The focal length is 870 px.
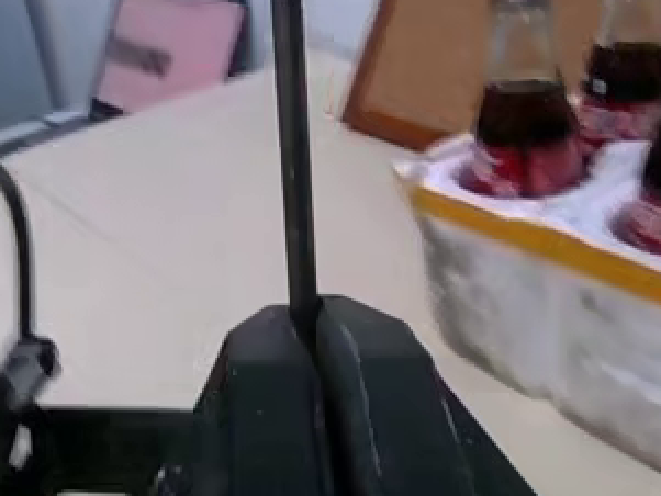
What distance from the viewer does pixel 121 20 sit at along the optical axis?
118.4cm

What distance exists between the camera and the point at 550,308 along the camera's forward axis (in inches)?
15.20

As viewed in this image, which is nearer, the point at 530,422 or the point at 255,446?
the point at 255,446

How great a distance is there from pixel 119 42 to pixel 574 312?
95.7cm

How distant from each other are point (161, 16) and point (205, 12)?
3.87 inches

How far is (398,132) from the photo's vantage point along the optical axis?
68.7 centimetres

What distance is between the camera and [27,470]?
7.83 inches

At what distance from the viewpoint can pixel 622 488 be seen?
1.253 ft

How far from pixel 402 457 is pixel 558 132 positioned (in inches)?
13.51

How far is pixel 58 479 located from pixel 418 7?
56.5 cm

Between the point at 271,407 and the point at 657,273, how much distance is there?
0.292 m

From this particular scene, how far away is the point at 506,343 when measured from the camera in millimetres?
421

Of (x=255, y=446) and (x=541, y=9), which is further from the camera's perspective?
(x=541, y=9)

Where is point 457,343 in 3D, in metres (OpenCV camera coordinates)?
(0.064, 0.049, 0.456)

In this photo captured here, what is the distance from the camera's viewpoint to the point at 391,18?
2.343 feet

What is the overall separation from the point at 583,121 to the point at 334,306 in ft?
1.215

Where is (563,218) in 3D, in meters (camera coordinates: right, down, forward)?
(0.093, -0.012, 0.367)

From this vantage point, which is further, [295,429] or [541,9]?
[541,9]

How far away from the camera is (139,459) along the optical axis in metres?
0.202

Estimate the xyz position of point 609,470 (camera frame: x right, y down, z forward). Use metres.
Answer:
(0.119, 0.097, 0.391)

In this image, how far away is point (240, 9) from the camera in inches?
39.32
